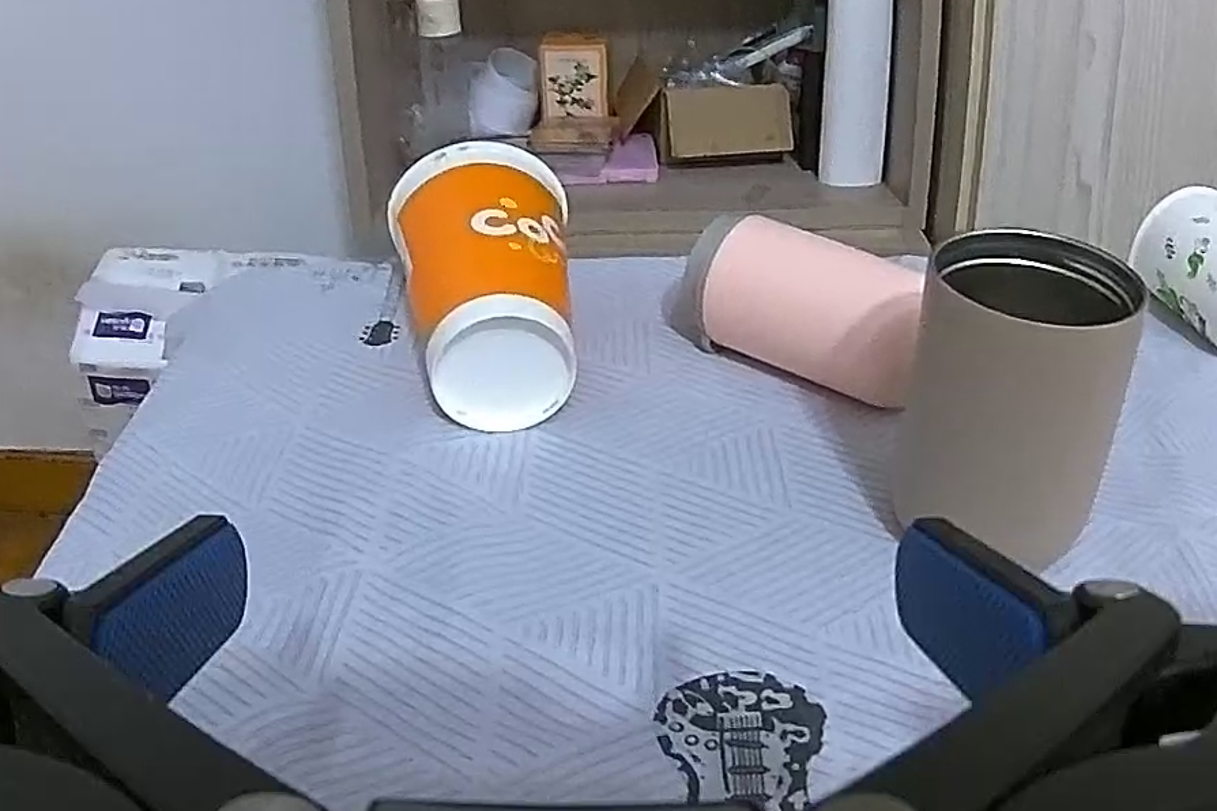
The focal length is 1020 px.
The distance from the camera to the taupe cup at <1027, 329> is 11.0 in.
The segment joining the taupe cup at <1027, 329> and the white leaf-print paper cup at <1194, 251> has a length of 10.5 in.
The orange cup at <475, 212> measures 2.7 in across.
